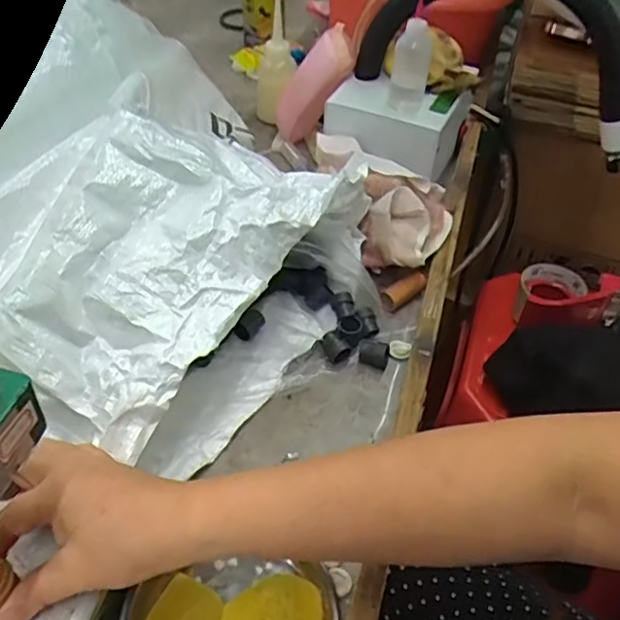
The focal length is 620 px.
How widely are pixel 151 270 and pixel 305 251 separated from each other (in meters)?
0.144

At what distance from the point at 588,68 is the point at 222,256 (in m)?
0.604

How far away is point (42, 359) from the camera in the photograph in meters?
0.430

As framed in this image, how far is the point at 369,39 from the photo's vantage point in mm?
739

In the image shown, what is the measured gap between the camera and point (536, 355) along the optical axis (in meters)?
0.691

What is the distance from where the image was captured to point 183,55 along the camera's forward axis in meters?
0.735

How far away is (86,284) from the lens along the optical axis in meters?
0.452

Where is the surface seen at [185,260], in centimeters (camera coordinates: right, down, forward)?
(-8.8, -3.5, 43.4)

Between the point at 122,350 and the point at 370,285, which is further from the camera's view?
the point at 370,285

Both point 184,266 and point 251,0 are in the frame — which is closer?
point 184,266

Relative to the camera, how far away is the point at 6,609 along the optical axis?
13.16 inches

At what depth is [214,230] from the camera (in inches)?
17.48

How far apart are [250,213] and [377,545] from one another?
0.244m

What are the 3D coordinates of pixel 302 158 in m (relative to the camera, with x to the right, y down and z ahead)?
(-0.009, -0.189, 0.772)

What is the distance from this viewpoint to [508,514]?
1.056 ft

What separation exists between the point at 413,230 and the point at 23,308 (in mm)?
344

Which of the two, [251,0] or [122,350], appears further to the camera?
[251,0]

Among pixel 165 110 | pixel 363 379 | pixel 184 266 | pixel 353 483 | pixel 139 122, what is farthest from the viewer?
pixel 165 110

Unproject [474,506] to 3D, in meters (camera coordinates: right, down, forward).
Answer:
(0.087, 0.103, 0.324)

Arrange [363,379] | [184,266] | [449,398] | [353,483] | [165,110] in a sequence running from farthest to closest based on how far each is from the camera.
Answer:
1. [449,398]
2. [165,110]
3. [363,379]
4. [184,266]
5. [353,483]

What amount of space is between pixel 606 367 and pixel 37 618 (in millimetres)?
575

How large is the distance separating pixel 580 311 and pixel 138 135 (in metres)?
0.597

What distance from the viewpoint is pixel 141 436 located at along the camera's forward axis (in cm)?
40.5
